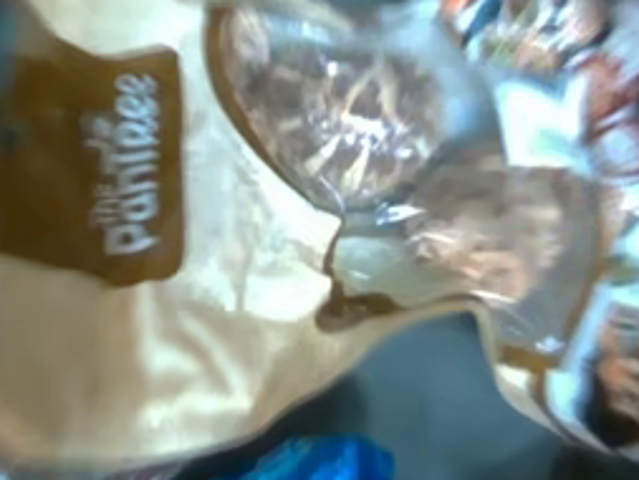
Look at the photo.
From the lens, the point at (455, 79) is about 10.3 in away.
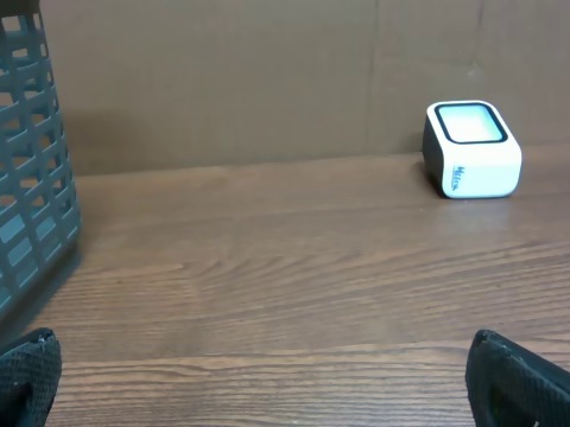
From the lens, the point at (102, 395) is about 10.5 in away.
